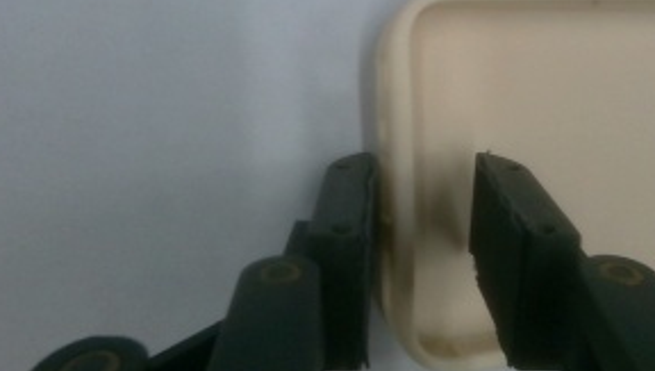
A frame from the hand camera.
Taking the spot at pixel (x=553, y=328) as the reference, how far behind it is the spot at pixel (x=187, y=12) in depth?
about 30 mm
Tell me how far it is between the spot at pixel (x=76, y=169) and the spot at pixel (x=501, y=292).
about 84 mm
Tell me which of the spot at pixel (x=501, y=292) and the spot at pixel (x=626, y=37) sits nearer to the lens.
the spot at pixel (x=501, y=292)
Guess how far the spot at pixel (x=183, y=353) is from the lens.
about 64 mm
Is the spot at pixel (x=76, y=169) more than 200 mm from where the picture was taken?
no
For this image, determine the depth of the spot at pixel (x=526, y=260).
about 68 mm
